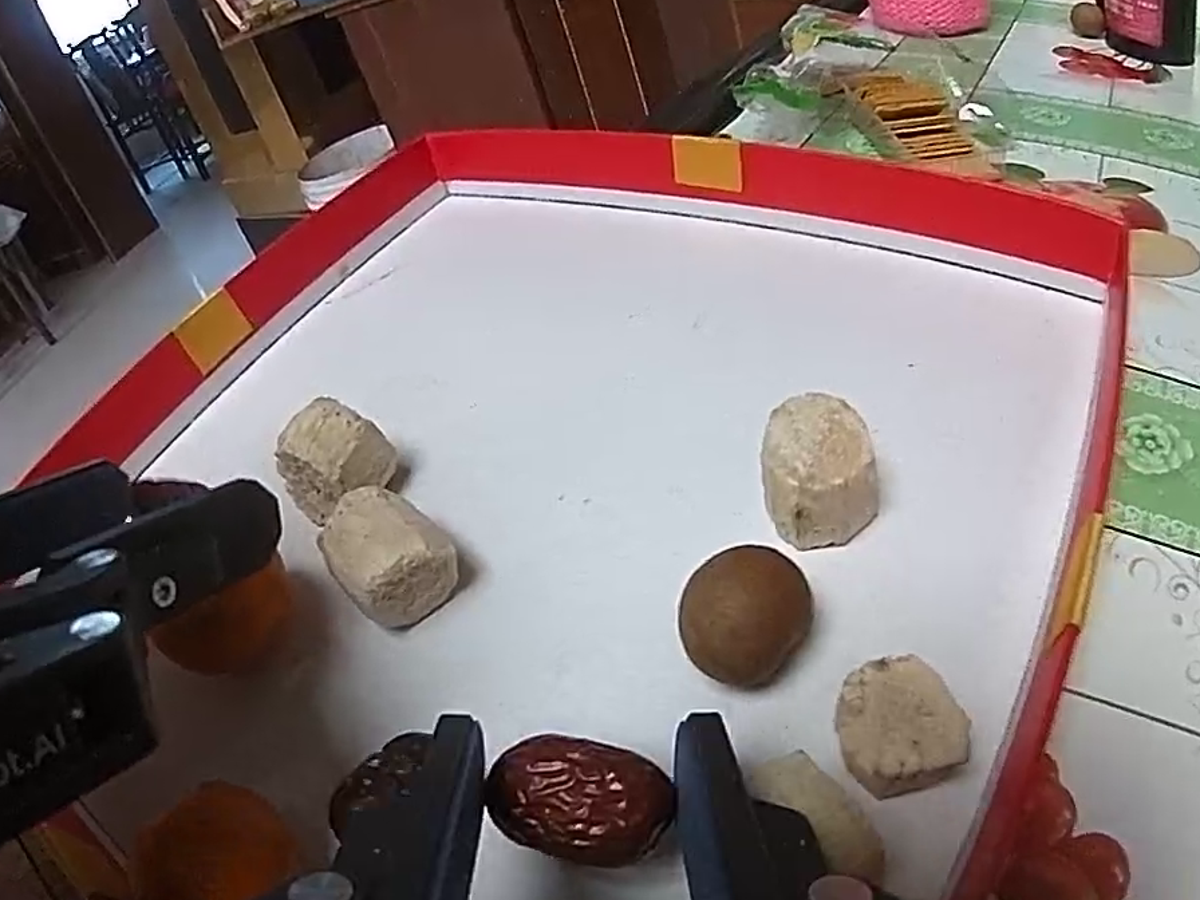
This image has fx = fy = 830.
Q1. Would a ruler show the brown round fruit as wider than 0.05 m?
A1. no

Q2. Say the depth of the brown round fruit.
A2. 0.138 m

